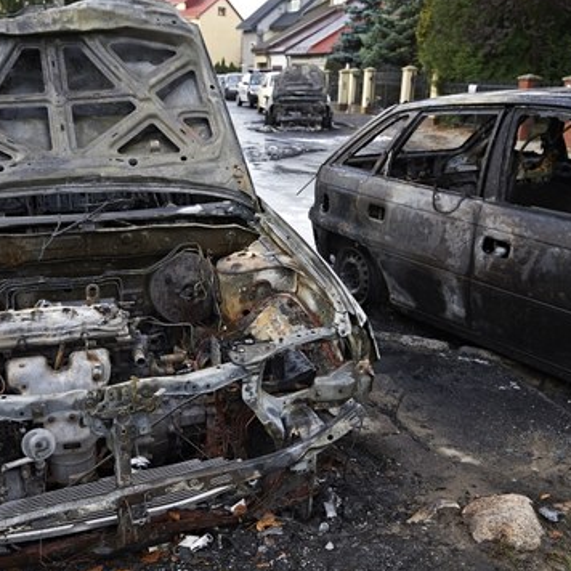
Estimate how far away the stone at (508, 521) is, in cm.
319.9
